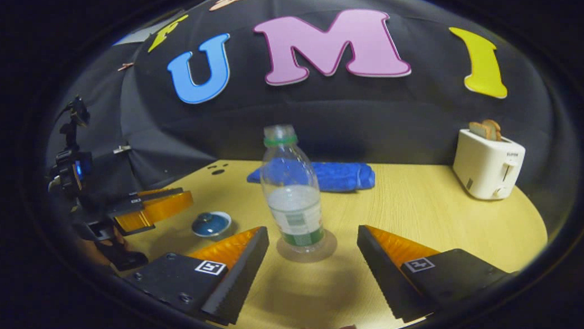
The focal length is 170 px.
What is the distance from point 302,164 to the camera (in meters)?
0.172

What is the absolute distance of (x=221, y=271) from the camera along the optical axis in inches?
2.56

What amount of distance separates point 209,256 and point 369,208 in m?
0.319

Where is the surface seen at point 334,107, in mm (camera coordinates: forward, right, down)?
(473, 123, -198)

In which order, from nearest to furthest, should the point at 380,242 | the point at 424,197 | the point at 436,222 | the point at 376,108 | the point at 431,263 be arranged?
the point at 431,263 → the point at 380,242 → the point at 436,222 → the point at 424,197 → the point at 376,108

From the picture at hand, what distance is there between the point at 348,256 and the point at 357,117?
431mm

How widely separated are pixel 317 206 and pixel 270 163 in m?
0.077

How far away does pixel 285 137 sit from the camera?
0.161 metres

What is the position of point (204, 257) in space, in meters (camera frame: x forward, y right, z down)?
(0.082, -0.060, 0.067)

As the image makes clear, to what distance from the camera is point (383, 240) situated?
101mm

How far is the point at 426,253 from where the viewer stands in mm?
65

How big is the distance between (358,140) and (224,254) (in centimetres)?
52.1

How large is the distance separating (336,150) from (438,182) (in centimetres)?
36.5

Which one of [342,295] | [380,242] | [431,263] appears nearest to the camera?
[431,263]

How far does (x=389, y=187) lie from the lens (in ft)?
1.248

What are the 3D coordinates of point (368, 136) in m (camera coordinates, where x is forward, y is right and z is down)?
(0.494, 0.240, -0.106)

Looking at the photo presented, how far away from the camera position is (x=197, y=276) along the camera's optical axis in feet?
0.178

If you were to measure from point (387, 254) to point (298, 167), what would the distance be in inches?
4.79

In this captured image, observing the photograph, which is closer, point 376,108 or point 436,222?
point 436,222

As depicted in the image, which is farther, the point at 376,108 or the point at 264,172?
the point at 376,108

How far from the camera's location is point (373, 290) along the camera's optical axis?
0.132 metres

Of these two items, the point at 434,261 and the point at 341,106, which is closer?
the point at 434,261

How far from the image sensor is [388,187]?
0.381m
